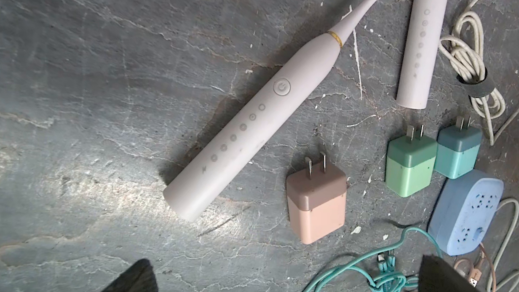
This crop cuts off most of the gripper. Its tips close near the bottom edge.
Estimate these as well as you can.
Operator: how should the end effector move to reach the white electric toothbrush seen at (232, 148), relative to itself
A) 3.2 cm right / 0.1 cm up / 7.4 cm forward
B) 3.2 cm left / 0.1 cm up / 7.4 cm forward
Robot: B)
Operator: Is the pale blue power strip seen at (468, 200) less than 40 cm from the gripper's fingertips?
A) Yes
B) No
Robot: A)
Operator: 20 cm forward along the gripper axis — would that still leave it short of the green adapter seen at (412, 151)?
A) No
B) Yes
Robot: A)
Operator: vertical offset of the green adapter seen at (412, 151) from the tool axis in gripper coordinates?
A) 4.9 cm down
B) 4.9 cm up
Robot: A)
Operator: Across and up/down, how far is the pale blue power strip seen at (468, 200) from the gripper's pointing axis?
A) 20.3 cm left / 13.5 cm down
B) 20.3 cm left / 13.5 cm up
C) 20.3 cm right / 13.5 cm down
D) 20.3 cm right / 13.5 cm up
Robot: C)
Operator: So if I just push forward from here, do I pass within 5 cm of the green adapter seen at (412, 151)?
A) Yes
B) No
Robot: B)
